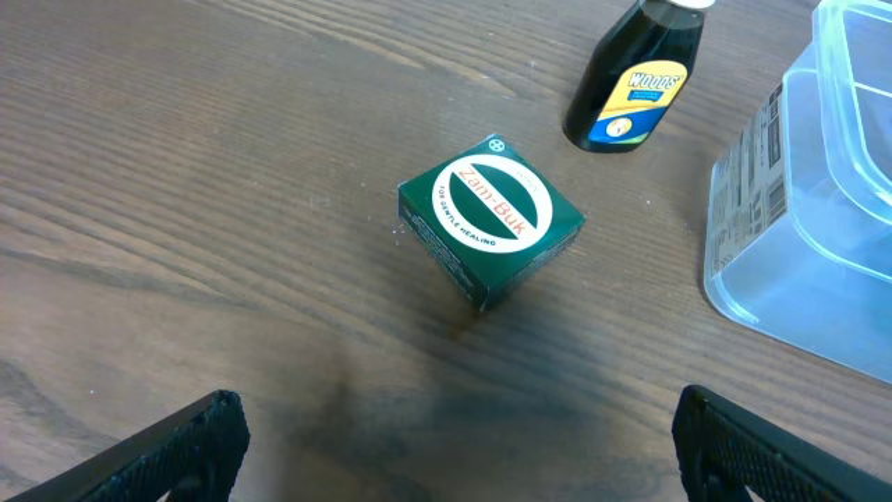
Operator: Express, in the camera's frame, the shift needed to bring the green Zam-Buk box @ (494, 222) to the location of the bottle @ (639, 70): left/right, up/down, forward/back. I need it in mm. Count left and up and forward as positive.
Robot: (-73, +76, +18)
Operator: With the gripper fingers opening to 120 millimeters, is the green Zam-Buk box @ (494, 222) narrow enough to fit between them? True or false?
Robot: true
